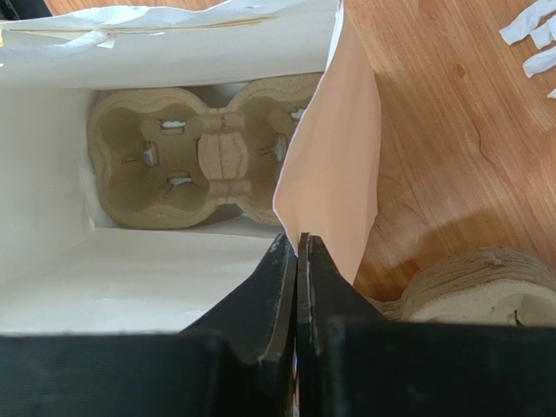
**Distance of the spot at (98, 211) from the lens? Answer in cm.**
I'd say 39.8 centimeters.

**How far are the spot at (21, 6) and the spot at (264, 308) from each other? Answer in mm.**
I'd say 445 millimeters.

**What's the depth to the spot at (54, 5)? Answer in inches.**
Close to 16.2 inches.

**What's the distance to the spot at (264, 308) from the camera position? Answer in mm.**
Its depth is about 91 millimeters.

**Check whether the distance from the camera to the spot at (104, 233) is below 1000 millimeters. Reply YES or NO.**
YES.

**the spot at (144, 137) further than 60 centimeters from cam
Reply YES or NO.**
NO.

